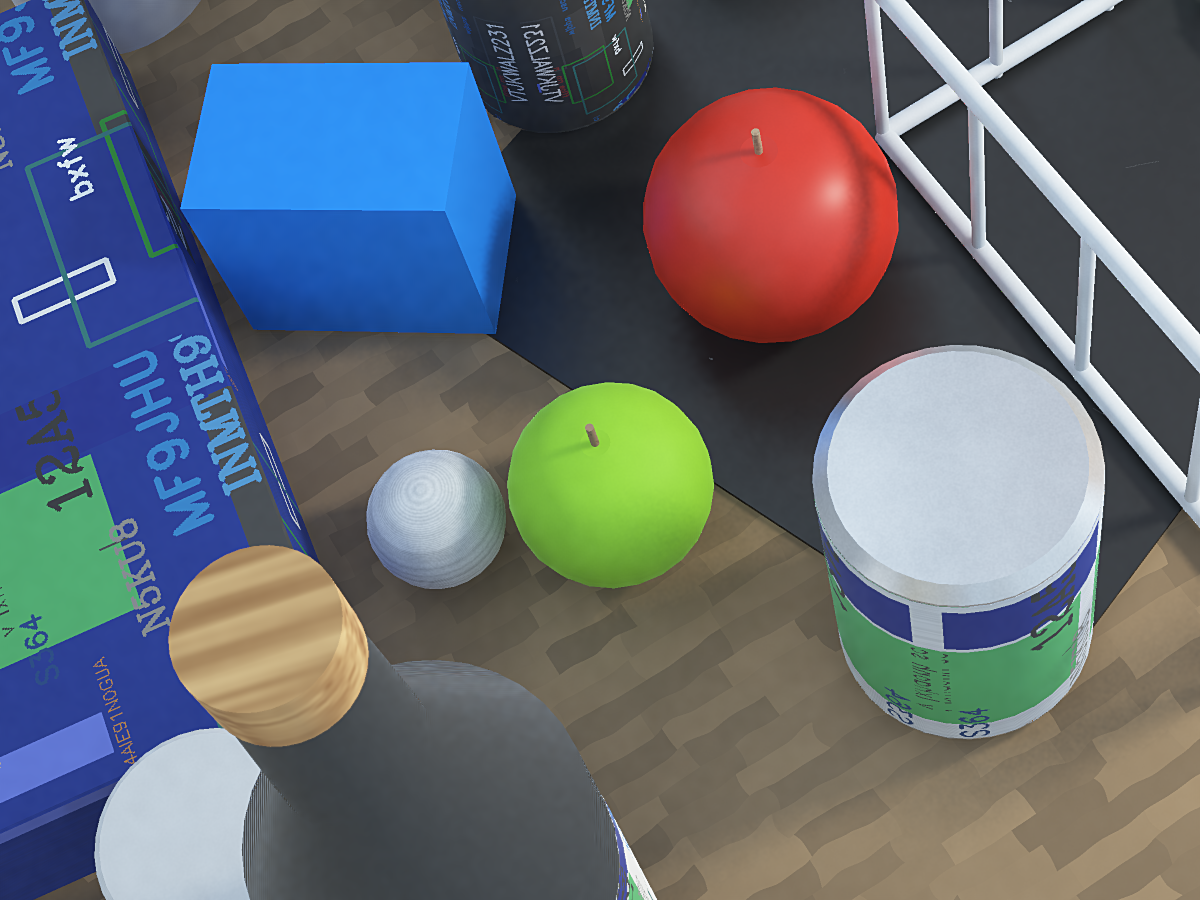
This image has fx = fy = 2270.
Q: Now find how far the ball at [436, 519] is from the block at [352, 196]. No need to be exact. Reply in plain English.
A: Roughly 4 inches in a straight line.
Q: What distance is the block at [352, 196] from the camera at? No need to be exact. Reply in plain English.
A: It's about 27 inches away.
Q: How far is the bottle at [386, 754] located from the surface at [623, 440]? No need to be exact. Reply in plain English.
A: Around 10 inches, point to point.
